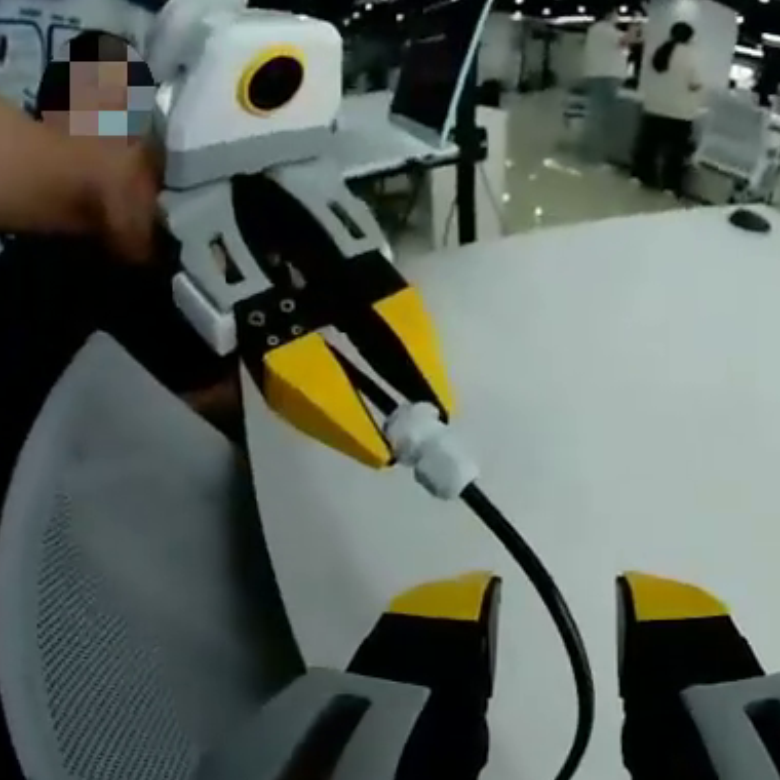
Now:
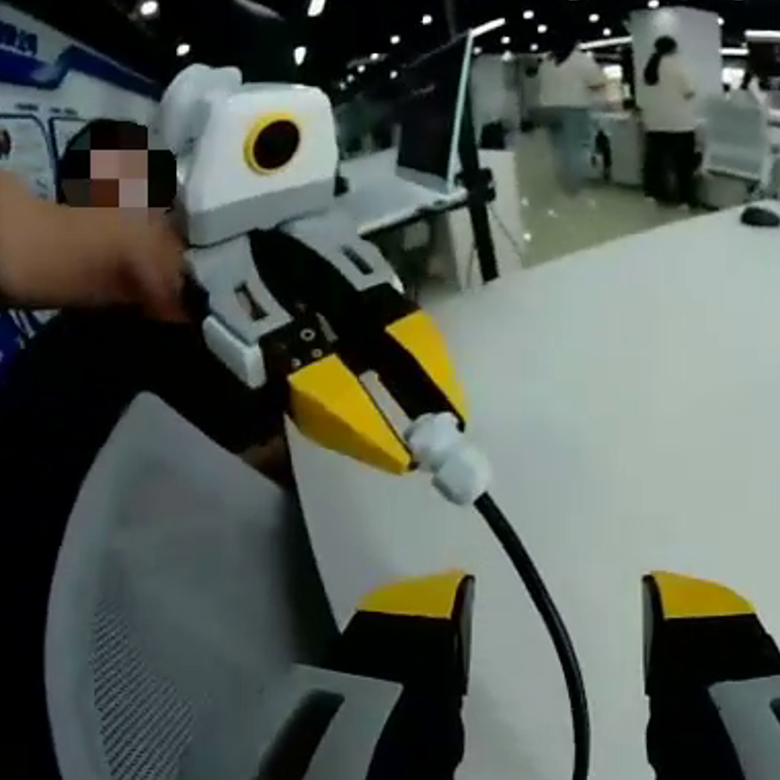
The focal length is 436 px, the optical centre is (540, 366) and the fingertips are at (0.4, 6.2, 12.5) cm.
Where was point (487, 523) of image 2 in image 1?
[478, 516]
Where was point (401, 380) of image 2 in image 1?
[383, 362]
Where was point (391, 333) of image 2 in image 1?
[377, 311]
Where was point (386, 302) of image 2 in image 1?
[375, 274]
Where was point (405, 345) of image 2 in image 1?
[391, 326]
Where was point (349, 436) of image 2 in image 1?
[323, 422]
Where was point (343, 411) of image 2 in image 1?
[320, 397]
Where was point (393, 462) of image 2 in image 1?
[370, 456]
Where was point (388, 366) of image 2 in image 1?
[371, 345]
